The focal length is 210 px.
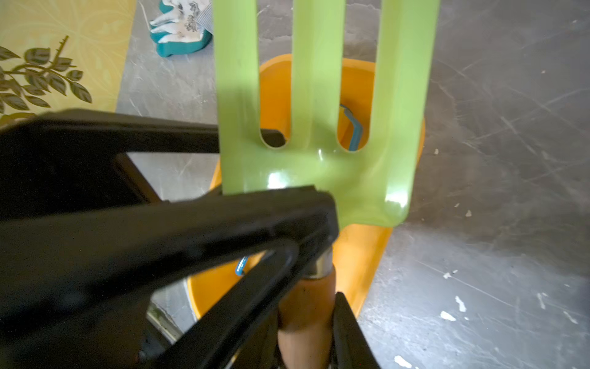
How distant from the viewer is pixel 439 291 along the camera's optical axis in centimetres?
16.9

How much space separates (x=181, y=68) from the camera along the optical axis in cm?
35.5

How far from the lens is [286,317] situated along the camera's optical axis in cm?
7.4

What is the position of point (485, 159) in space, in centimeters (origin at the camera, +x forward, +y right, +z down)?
(16.3, 14.5, -1.9)

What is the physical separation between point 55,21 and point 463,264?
75.7 centimetres

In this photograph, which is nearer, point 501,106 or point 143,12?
point 501,106

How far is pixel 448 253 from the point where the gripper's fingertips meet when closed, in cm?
14.0

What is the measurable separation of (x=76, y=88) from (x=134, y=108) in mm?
169

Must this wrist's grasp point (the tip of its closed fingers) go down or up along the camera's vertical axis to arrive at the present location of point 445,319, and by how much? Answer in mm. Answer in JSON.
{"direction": "down", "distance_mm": 50}

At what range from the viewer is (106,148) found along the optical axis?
0.073 m

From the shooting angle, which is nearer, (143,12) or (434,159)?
(434,159)

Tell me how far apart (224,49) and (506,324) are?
23.6 centimetres

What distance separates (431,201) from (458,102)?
8.0 cm

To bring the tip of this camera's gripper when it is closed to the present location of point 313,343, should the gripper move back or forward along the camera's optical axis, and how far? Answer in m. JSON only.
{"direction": "back", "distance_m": 0.021}

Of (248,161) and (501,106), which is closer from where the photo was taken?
(248,161)

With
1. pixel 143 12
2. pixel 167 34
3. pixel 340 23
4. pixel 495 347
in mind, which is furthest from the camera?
pixel 143 12

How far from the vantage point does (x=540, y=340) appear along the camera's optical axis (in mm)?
142

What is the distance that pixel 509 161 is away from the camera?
0.156 meters

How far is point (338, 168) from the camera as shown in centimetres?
7.2

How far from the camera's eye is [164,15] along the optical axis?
1.136ft

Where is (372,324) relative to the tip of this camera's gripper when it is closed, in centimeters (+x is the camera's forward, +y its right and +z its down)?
(9.4, 6.5, 6.8)

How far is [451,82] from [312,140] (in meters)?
0.177

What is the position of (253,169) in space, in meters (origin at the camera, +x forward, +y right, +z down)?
(0.074, -0.017, -0.005)

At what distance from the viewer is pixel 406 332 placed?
0.582 ft

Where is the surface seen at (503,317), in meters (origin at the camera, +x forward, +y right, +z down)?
(0.151, 0.148, 0.090)

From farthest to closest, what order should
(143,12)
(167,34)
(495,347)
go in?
(143,12) > (167,34) > (495,347)

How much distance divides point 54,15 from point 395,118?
0.687 m
